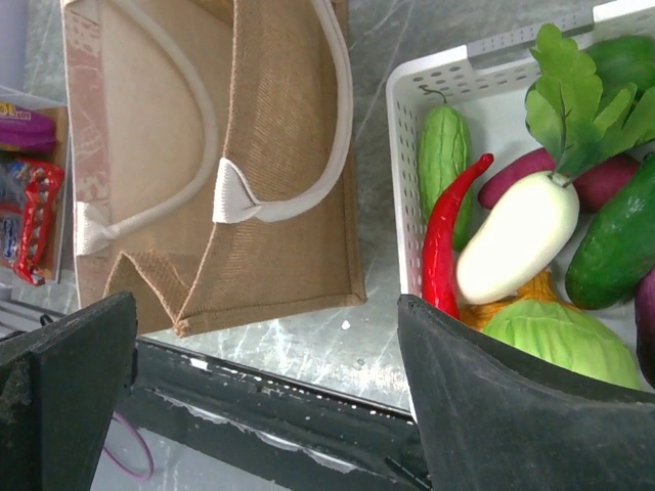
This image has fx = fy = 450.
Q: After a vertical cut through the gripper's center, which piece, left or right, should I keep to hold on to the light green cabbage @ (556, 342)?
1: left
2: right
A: 2
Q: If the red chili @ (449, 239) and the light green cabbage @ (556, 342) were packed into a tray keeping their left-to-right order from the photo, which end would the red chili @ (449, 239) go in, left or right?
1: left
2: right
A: 1
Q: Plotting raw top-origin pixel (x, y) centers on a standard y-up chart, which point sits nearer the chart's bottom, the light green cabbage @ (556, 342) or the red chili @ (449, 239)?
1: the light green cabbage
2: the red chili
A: 2
